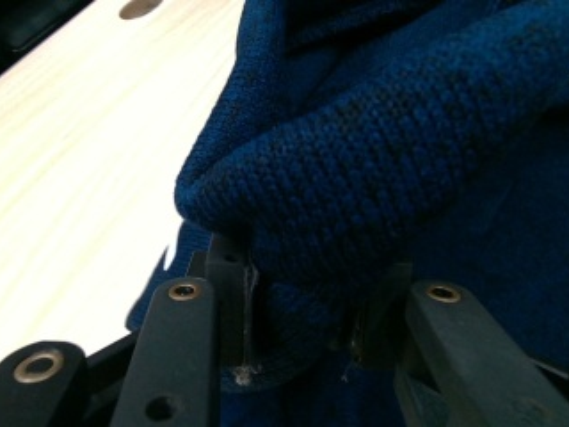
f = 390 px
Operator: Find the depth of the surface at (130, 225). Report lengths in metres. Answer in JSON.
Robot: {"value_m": 0.217}
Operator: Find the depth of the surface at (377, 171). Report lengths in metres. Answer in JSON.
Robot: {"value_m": 0.065}
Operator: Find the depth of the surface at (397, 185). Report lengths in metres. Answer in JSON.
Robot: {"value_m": 0.065}
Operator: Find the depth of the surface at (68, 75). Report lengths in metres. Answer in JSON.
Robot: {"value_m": 0.339}
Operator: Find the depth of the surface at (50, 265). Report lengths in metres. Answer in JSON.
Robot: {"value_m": 0.213}
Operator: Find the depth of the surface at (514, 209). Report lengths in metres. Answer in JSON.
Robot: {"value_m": 0.167}
